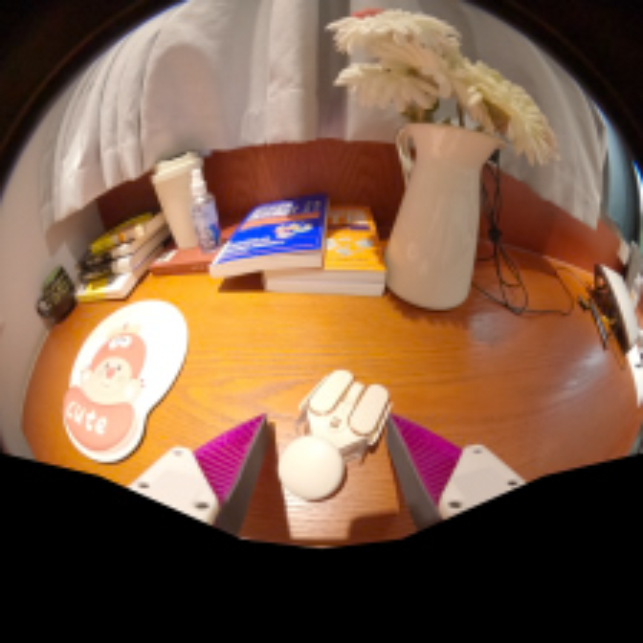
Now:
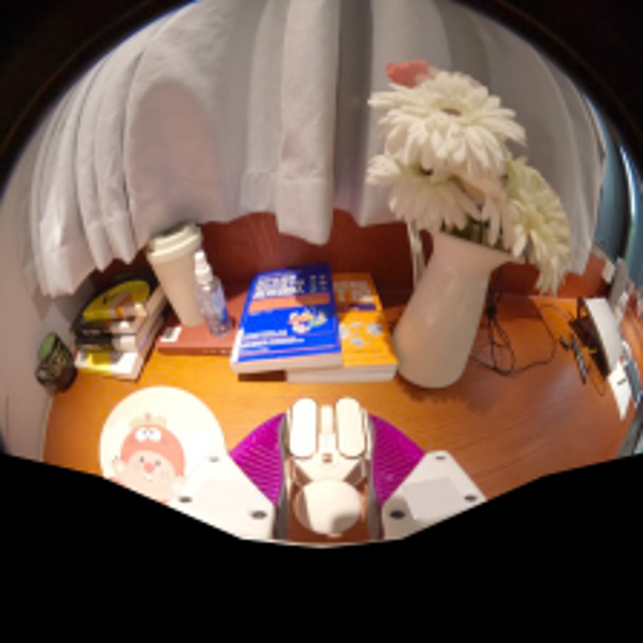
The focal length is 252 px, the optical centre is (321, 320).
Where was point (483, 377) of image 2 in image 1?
[491, 310]
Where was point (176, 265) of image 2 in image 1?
[175, 183]
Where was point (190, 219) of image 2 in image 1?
[194, 149]
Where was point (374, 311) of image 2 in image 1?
[367, 231]
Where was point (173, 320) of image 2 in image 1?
[171, 246]
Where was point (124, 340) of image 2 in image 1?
[121, 261]
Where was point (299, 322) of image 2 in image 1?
[285, 231]
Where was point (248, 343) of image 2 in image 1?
[231, 249]
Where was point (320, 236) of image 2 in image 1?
[298, 135]
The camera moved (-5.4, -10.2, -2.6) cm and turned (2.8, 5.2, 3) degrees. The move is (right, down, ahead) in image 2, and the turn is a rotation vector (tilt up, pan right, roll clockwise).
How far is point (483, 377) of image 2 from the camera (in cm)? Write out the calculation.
In image 1: (491, 310)
Lens distortion: too large to triangulate
Estimated depth ~ 33.8 cm
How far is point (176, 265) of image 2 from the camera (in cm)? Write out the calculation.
In image 1: (175, 183)
Lens distortion: too large to triangulate
Estimated depth ~ 29.9 cm
